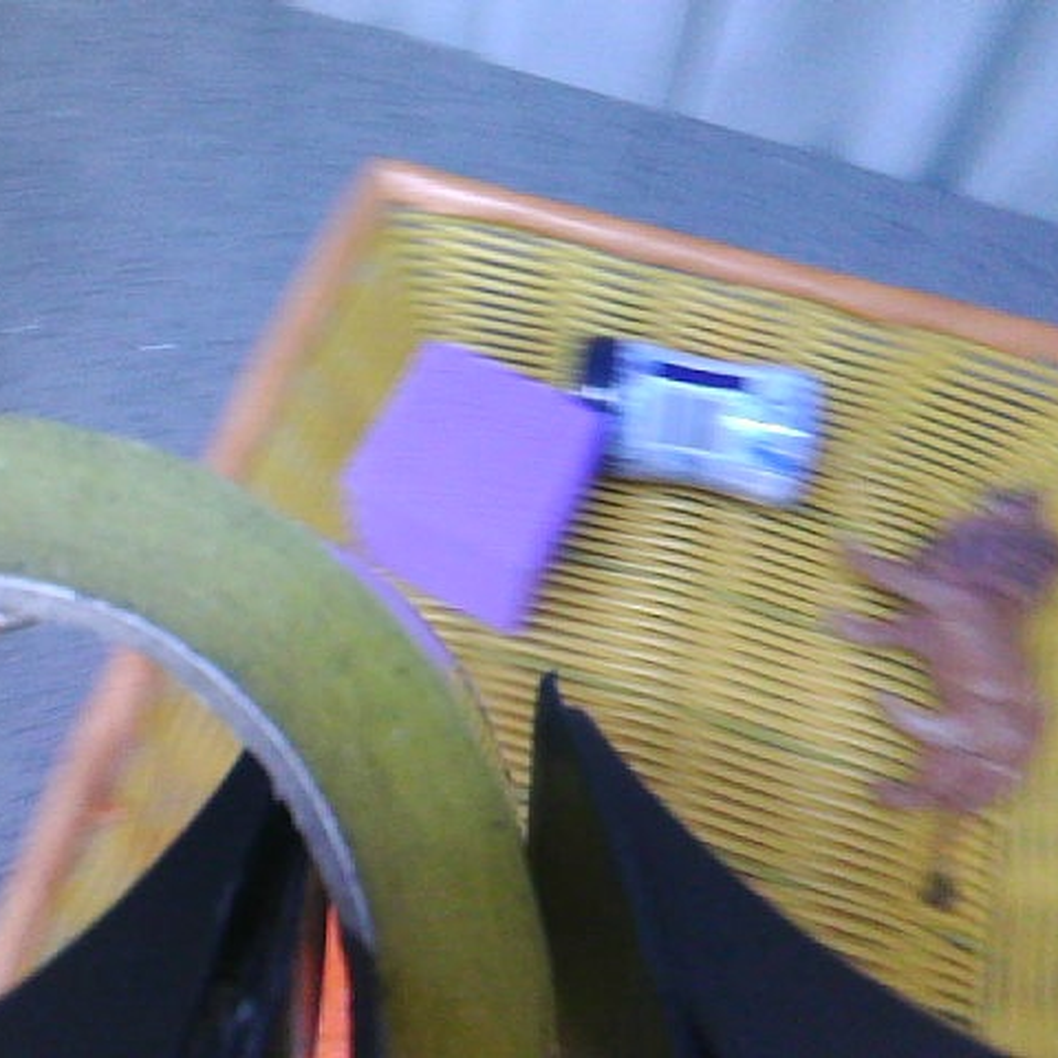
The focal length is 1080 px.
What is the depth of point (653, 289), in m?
0.375
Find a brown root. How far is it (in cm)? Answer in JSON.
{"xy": [962, 640], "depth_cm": 34.7}
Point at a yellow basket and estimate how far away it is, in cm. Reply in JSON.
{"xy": [347, 289], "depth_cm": 36.0}
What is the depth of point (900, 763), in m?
0.360
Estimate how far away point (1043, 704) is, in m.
0.342
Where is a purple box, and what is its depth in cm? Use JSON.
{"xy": [466, 472], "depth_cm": 32.8}
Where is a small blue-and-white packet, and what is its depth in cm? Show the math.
Location: (708, 422)
Edge pixels: (686, 486), (707, 358)
Size in pixels = sqrt((707 - 686)**2 + (486 - 358)**2) = 130 px
Physical size ~ 4.4 cm
Distance from the camera = focal length * physical size / size in pixels = 1080 * 4.4 / 130 = 36.6 cm
